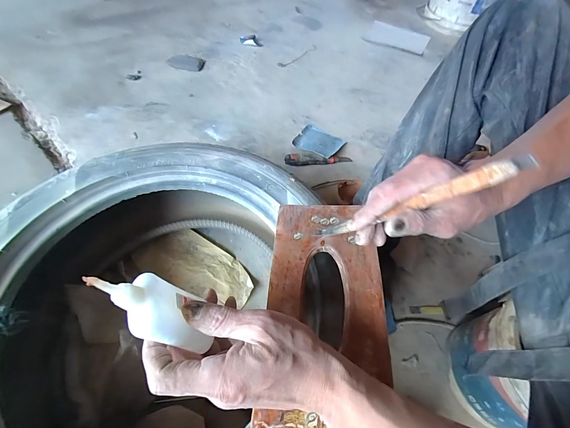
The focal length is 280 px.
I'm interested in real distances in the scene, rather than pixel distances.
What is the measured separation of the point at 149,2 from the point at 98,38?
0.343m

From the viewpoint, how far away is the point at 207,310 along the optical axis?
21.7 cm

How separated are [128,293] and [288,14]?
1555 mm

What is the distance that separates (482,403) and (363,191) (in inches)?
15.65

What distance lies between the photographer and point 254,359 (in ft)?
0.625

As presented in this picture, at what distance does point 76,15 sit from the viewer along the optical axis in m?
1.184

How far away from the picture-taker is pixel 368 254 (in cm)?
32.4

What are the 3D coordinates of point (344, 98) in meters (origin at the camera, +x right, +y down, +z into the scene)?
(0.214, -0.412, 1.001)

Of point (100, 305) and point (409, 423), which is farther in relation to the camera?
point (100, 305)

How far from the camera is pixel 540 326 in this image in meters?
0.304

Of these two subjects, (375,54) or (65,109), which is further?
(375,54)

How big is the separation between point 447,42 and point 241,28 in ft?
3.102

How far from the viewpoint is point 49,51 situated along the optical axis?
40.91 inches

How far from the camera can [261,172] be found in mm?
500

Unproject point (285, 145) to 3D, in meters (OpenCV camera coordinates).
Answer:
(0.000, -0.202, 0.831)

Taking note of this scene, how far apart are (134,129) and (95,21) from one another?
77.2cm

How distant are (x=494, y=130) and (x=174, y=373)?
454 millimetres

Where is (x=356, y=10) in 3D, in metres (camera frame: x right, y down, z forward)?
(0.354, -1.011, 1.394)

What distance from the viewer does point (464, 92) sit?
40.1 cm

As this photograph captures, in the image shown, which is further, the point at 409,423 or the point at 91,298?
the point at 91,298

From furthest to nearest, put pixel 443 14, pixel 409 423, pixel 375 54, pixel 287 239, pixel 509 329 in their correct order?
pixel 443 14 > pixel 375 54 > pixel 509 329 > pixel 287 239 > pixel 409 423

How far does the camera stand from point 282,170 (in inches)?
20.01

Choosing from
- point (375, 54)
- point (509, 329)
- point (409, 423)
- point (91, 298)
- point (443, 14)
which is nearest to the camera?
point (409, 423)
